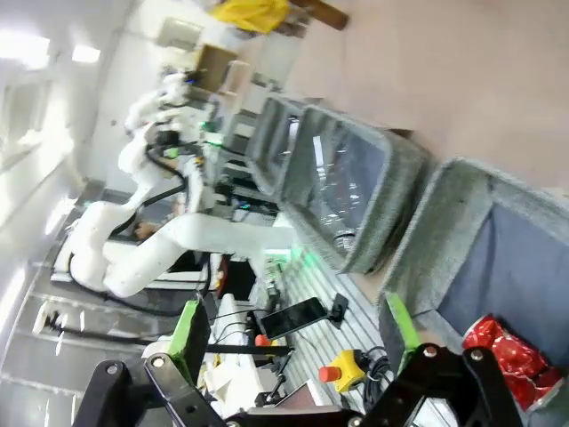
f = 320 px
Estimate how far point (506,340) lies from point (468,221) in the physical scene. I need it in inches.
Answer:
6.3 inches.
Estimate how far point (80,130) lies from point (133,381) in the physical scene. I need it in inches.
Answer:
173.7 inches.
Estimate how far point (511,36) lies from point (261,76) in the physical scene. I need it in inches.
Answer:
82.9 inches.
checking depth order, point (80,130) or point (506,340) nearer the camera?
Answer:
Point (506,340).
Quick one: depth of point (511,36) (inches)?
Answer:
12.6 inches.
